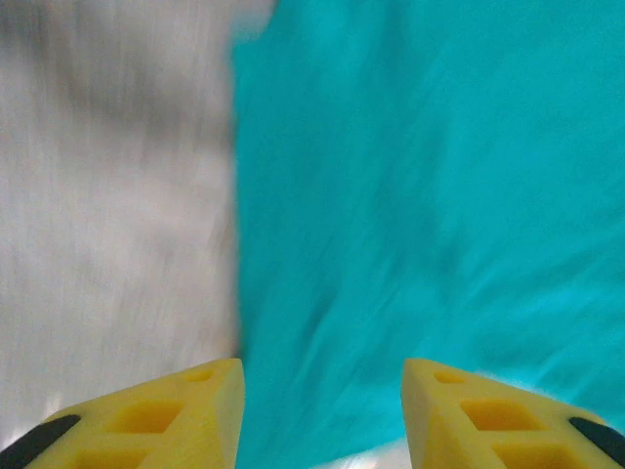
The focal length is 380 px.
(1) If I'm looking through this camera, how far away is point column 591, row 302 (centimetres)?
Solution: 31.7cm
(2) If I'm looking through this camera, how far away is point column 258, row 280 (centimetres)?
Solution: 22.0cm
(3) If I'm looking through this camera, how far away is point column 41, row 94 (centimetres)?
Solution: 18.6cm
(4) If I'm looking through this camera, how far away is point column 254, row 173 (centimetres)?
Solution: 22.0cm
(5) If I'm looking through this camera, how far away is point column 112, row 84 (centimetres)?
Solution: 19.7cm
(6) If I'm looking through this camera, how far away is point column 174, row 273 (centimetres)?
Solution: 20.6cm
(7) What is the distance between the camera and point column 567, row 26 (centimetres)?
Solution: 31.6cm
